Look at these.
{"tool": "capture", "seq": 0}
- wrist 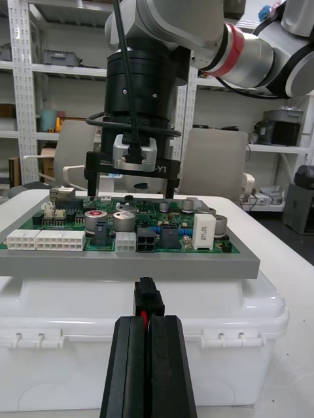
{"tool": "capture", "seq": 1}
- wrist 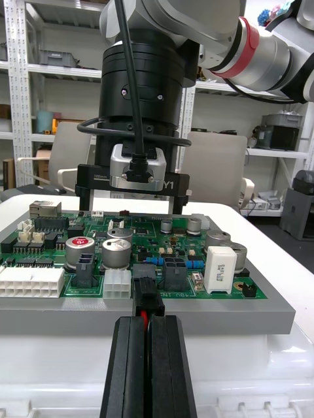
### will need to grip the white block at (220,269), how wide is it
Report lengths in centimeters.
1.7

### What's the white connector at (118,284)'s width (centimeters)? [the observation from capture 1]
1.4

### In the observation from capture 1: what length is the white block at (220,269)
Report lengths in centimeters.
2.6

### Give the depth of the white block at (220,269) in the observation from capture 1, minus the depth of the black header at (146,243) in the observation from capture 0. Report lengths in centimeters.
-3.8

